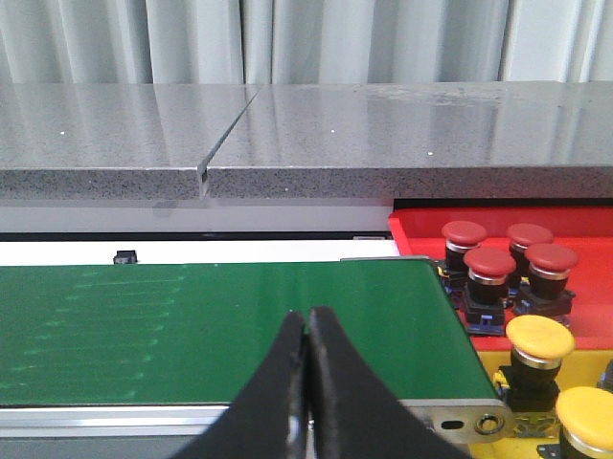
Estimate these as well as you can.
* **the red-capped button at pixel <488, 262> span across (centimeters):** 3.6
